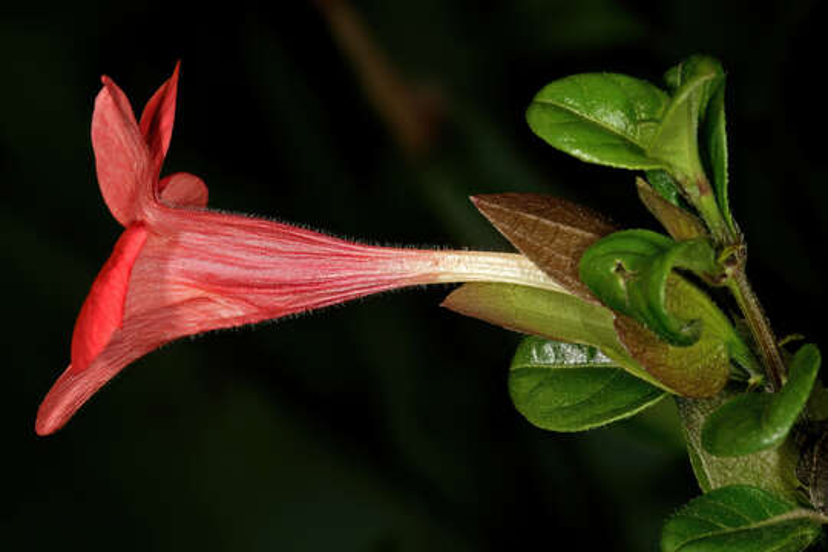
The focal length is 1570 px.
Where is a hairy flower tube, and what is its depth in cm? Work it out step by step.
Location: (215, 261)
Opposite edges: (109, 261), (560, 289)
Size in pixels = √((560 − 109)² + (289 − 261)²) = 452 px
Real size ≈ 3.9 cm
Distance from the camera = focal length × real size / size in pixels = 1570 × 3.9 / 452 = 13.5 cm
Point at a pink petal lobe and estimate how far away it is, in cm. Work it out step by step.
Location: (106, 301)
Opposite edges: (74, 373), (138, 223)
Size in pixels = √((138 − 74)² + (373 − 223)²) = 163 px
Real size ≈ 1.3 cm
Distance from the camera = focal length × real size / size in pixels = 1570 × 1.3 / 163 = 12.5 cm
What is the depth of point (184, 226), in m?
0.14
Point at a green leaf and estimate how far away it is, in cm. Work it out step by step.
Location: (545, 318)
Opposite edges: (454, 290), (667, 388)
Size in pixels = √((667 − 454)² + (388 − 290)²) = 234 px
Real size ≈ 1.9 cm
Distance from the camera = focal length × real size / size in pixels = 1570 × 1.9 / 234 = 12.7 cm
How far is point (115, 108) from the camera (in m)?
0.13
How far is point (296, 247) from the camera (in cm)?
13.8
